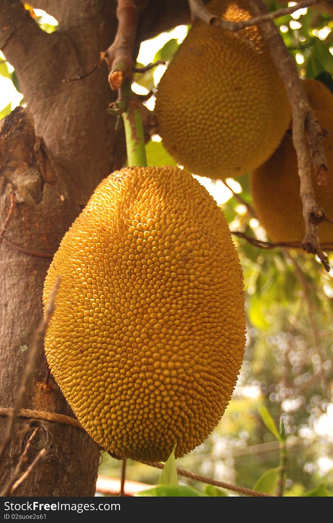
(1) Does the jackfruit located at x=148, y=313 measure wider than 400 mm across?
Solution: No
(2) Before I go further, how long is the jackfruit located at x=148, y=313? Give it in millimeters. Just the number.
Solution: 364
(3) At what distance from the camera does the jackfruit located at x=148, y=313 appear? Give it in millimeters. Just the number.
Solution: 887
